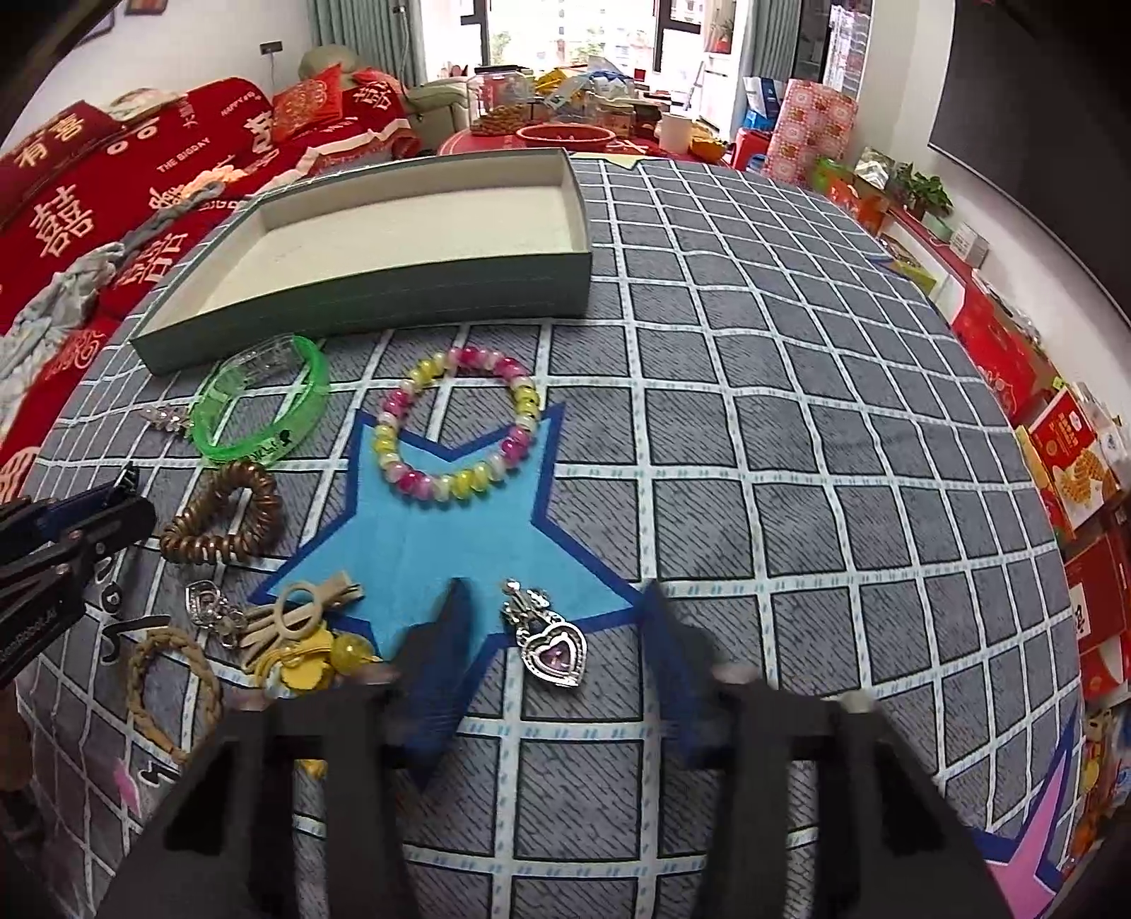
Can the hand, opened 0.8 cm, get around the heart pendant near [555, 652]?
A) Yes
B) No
B) No
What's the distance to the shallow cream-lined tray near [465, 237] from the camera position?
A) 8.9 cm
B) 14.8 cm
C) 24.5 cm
C) 24.5 cm
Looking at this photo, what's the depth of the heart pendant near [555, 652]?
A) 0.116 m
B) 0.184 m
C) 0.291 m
A) 0.116 m
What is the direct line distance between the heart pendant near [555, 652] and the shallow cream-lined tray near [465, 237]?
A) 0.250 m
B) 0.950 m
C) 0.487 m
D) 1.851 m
A) 0.250 m
